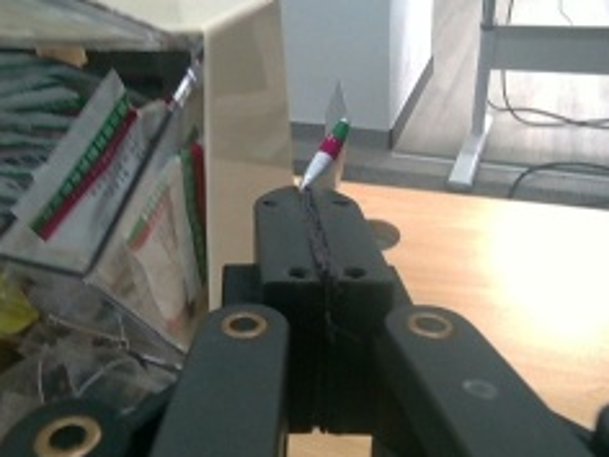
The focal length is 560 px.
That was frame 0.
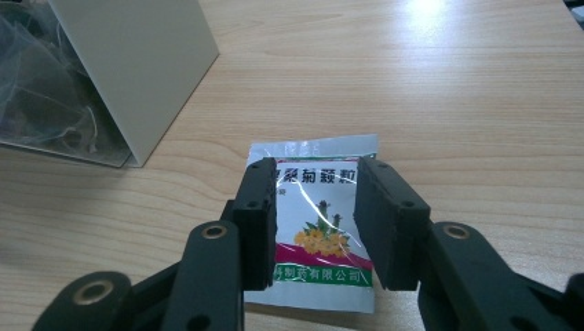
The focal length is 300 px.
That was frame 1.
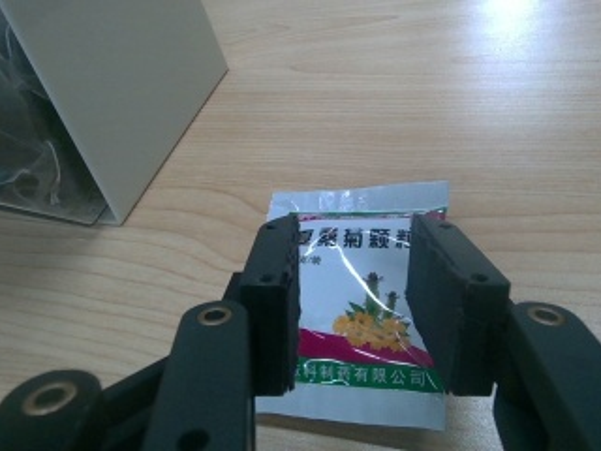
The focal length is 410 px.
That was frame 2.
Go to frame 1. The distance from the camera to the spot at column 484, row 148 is 14.9 cm.
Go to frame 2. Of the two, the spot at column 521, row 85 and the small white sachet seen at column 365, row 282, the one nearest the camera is the small white sachet seen at column 365, row 282.
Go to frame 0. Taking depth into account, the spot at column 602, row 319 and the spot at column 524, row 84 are 216.6 cm apart.
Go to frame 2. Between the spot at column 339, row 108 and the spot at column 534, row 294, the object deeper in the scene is the spot at column 339, row 108.
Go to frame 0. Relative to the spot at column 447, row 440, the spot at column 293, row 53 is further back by 181.6 cm.
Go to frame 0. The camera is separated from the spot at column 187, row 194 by 20.1 cm.
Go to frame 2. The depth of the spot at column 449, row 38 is 22.2 cm.
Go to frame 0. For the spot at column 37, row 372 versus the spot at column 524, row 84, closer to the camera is the spot at column 37, row 372.
